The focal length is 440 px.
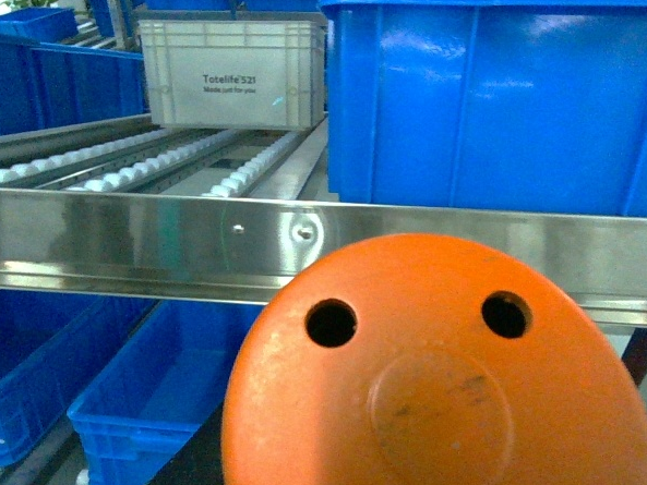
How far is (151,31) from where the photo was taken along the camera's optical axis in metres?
0.957

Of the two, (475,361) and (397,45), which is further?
(397,45)

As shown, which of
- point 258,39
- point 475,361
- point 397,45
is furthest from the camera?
point 258,39

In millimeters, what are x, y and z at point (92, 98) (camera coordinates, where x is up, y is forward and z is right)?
(338, 1035, -542)

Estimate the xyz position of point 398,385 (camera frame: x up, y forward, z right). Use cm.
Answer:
(-2.3, 6.9, 1.2)

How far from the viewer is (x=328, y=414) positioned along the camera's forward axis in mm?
68

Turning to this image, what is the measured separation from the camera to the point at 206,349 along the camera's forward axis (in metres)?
1.074

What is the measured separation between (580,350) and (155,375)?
98.6 cm

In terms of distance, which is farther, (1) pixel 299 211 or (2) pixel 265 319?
(1) pixel 299 211

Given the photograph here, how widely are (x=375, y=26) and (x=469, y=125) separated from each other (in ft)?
0.322

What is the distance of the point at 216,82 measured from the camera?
3.229 ft

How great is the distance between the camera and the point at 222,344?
42.11 inches

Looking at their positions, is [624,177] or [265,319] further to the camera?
[624,177]

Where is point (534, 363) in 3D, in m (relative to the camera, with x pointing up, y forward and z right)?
(-0.019, 0.069, 0.034)

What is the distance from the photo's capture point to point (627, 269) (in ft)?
1.130

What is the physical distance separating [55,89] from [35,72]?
106mm

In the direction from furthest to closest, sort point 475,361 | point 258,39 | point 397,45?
point 258,39 → point 397,45 → point 475,361

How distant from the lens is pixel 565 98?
313 millimetres

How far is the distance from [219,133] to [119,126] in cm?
21.7

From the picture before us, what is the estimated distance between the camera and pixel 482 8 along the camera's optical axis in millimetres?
295

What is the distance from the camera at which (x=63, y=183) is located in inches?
25.08

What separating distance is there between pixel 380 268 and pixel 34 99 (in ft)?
3.058

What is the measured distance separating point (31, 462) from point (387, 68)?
33.38 inches
